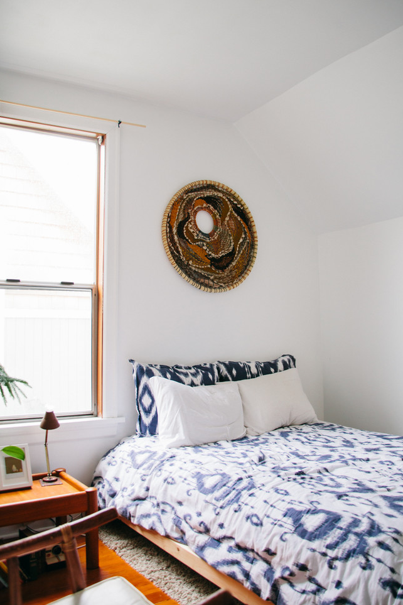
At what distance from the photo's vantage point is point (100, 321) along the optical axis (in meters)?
3.21

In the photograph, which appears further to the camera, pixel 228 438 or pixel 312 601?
pixel 228 438

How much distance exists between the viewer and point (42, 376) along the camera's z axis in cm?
302

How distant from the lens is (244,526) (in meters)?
1.90

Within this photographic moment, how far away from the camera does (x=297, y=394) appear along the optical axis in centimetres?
341

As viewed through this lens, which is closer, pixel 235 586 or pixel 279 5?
pixel 235 586

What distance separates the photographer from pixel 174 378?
3114 millimetres

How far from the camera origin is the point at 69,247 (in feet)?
10.5

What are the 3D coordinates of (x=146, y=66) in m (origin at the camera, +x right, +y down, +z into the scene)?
(-0.34, -1.46, 2.98)

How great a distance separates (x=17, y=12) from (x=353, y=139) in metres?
2.23

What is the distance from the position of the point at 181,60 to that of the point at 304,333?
2359 mm

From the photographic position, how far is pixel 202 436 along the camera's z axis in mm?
2800

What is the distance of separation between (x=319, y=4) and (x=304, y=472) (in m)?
2.26

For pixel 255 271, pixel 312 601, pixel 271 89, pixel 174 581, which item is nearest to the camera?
pixel 312 601

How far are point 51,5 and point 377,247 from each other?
2.76m

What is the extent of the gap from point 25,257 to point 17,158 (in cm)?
64

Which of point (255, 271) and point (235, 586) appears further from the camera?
point (255, 271)

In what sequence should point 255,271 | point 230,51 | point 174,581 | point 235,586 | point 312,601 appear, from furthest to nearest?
point 255,271
point 230,51
point 174,581
point 235,586
point 312,601

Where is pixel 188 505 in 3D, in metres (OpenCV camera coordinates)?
(-0.06, 0.93, 2.22)

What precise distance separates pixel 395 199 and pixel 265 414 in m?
1.84

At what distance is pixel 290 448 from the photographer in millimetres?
2670

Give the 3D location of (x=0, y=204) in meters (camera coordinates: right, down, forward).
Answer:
(-1.24, -0.60, 2.98)

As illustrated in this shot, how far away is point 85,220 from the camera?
3261 millimetres
